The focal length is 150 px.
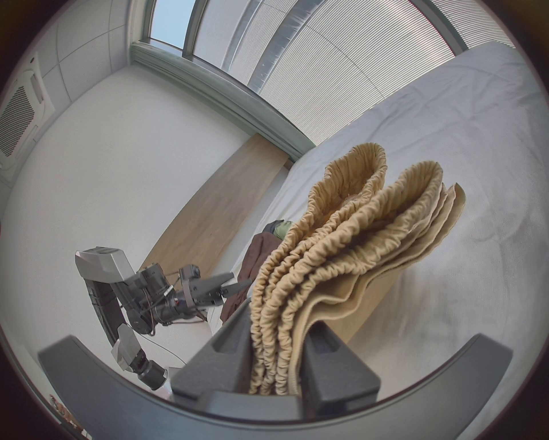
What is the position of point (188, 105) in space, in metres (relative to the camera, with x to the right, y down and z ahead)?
(-0.824, -1.096, 1.072)

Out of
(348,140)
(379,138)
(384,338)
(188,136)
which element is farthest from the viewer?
(188,136)

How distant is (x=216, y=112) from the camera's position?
1200 mm

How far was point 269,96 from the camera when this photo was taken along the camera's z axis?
1.04 m

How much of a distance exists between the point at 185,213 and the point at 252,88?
1190 millimetres

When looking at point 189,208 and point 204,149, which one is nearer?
point 189,208

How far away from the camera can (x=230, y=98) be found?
39.67 inches

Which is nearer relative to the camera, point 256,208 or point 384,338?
point 384,338

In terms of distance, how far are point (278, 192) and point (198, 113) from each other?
1063mm

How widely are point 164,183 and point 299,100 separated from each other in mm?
1192

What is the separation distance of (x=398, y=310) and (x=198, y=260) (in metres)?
0.96

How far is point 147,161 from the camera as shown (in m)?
0.84

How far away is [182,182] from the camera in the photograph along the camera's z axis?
94.7cm

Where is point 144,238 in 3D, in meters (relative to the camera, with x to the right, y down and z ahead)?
(-0.830, 0.116, 0.753)

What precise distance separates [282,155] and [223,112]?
0.72m

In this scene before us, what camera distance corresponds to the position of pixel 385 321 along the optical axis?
0.501ft

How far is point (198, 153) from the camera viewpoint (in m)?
1.04

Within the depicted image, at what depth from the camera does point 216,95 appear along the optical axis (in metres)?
1.02

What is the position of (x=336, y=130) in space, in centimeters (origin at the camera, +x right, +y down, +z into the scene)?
(49.6, -71.5, 102.3)

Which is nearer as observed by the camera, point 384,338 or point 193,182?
point 384,338

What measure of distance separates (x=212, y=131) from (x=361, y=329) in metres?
1.52

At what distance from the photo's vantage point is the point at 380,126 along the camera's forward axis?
455mm

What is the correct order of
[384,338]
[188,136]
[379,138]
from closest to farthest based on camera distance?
[384,338], [379,138], [188,136]
